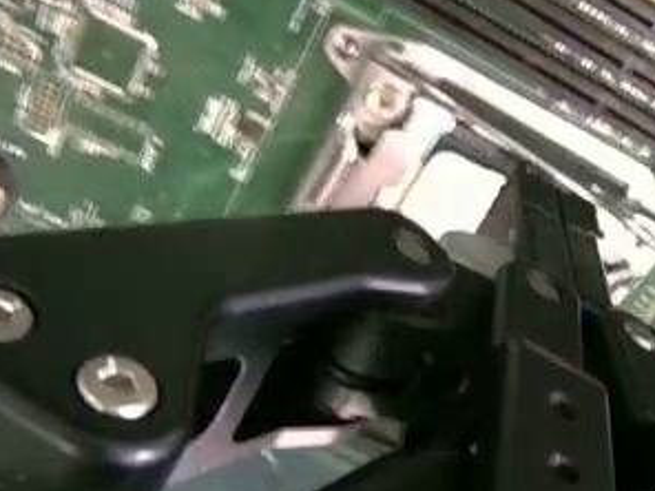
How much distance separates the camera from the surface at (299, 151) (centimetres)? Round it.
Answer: 21 centimeters
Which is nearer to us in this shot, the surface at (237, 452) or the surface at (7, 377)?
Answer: the surface at (7, 377)
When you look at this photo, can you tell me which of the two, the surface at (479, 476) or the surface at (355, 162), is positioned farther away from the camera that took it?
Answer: the surface at (355, 162)
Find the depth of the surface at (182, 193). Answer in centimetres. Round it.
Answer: 23 centimeters
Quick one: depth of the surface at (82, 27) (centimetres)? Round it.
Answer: 21 centimeters
